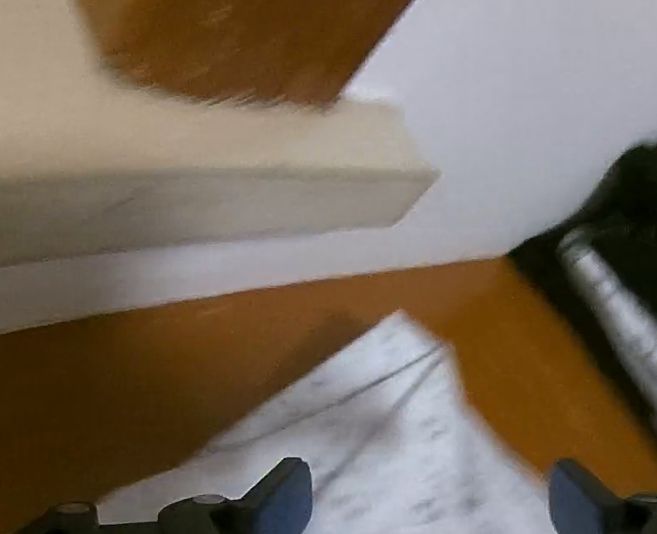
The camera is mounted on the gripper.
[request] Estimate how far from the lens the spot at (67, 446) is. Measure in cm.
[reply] ~20.1 cm
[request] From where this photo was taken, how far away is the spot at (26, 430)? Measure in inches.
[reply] ~7.7 in
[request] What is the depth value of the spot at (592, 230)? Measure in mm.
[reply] ~478 mm
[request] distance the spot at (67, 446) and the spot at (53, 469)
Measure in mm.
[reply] ~11 mm
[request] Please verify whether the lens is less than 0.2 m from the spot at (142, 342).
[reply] nope
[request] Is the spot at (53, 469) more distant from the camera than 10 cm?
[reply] yep
